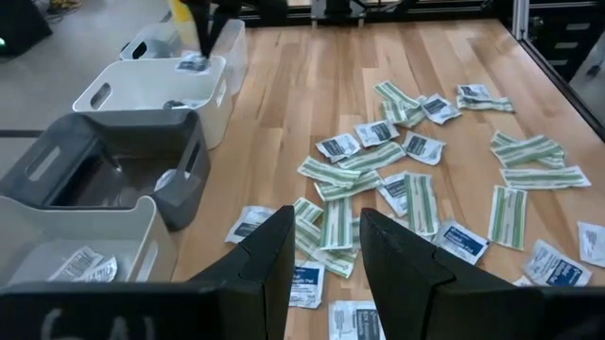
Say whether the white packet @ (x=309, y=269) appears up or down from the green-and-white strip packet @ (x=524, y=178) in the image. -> Down
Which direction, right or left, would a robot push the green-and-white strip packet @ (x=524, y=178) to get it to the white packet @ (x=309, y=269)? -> Left
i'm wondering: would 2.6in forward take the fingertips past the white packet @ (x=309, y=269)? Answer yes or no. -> No
